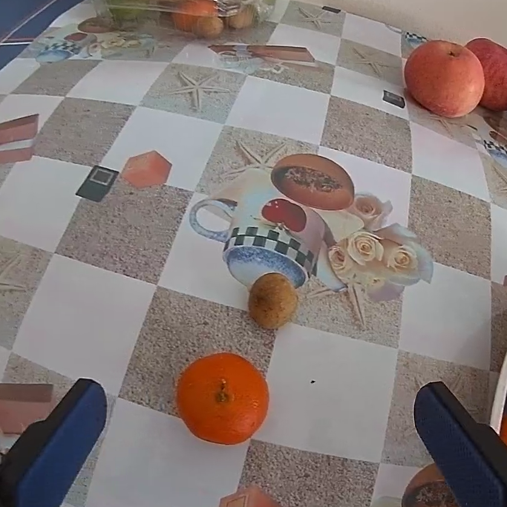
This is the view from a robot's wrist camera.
Operator: Could you tell me how far apart the small orange located at (222, 397) and the brown longan located at (271, 300) really are?
Robot: Close to 2.1 inches.
Operator: Between the brown longan located at (271, 300) and the small orange located at (222, 397), which is nearer the lens?
Robot: It looks like the small orange is nearer.
Operator: Would the brown longan located at (271, 300) make it through a 0.55 inches-wide passage? (yes/no)
Robot: no
